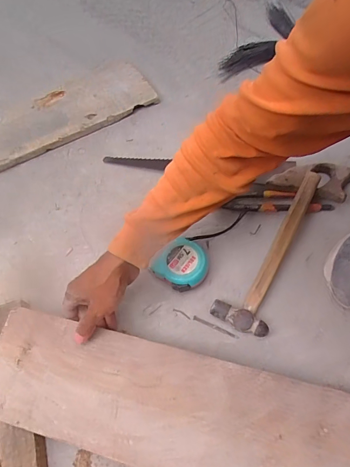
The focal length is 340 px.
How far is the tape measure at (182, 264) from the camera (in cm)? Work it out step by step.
Edge pixels: (161, 252), (204, 280)
Actual span ≈ 8.3 cm
Span in pixels = √((204 - 161)² + (280 - 252)²) = 51 px
Distance from the camera = focal length · actual span / span in pixels = 340 · 8.3 / 51 = 55.3 cm
